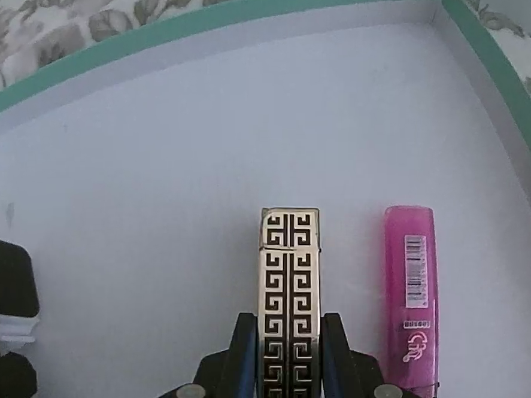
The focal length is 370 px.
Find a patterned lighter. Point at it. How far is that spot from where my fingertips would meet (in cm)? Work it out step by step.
Where the fingertips would meet: at (286, 329), depth: about 12.9 cm
Patterned lighter: at (288, 293), depth: about 11.6 cm
Ahead = object depth - fingertip depth = 11.6 - 12.9 = -1.3 cm
Right of the fingertips: about 0.0 cm
Down from the fingertips: about -1.6 cm
Distance = sqrt(ahead^2 + right^2 + down^2) = sqrt((-1.3)^2 + 0.0^2 + (-1.6)^2) = 2.1 cm
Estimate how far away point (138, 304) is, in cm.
14.0
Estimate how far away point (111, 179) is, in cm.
15.9
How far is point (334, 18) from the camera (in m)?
0.17
